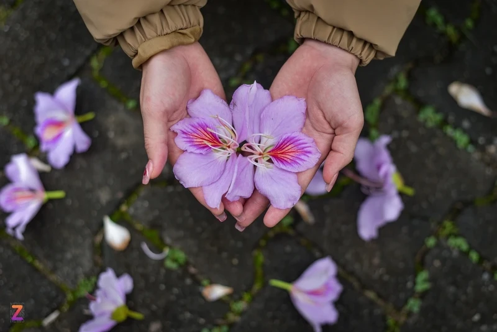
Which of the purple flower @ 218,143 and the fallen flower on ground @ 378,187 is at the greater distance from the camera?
The fallen flower on ground is further away.
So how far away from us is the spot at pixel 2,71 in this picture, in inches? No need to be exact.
The depth is 29 in.
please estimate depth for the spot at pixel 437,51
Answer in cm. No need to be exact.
Looks like 73 cm.
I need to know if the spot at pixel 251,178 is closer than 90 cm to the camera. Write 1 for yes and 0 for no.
1
